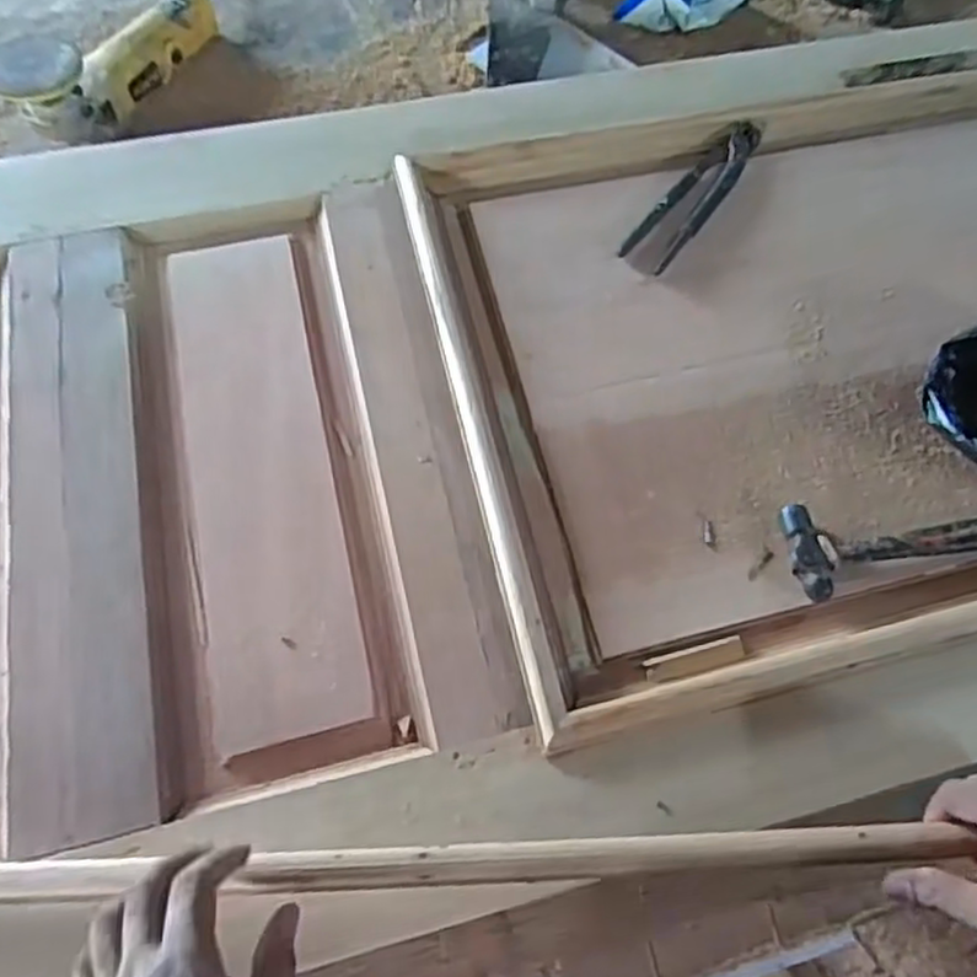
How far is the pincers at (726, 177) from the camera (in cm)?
85.5
